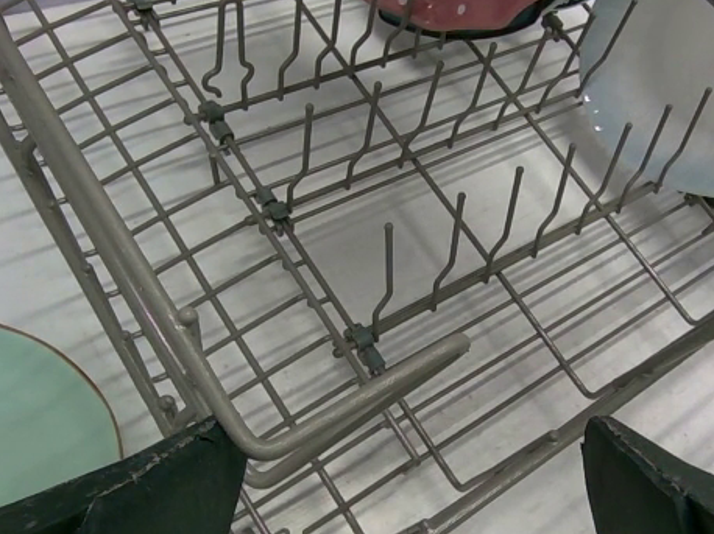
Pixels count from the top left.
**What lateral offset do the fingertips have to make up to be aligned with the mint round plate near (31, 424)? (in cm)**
left: 22.1 cm

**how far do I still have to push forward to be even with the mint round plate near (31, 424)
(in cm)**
10.4 cm

